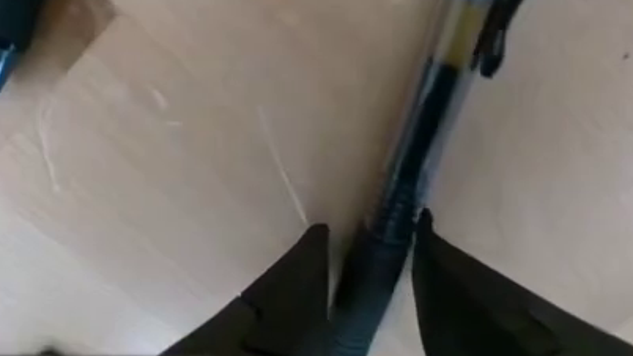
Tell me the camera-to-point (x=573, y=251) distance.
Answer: 0.105 m
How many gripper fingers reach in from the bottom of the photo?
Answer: Two fingers
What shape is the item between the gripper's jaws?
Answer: It is long, thin and straight, like a rod.
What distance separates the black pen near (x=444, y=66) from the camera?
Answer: 0.087 m
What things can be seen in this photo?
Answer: A pen, black gripper fingers, a dark object in the top left corner, and a pale surface
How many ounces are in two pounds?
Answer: 32 ounces
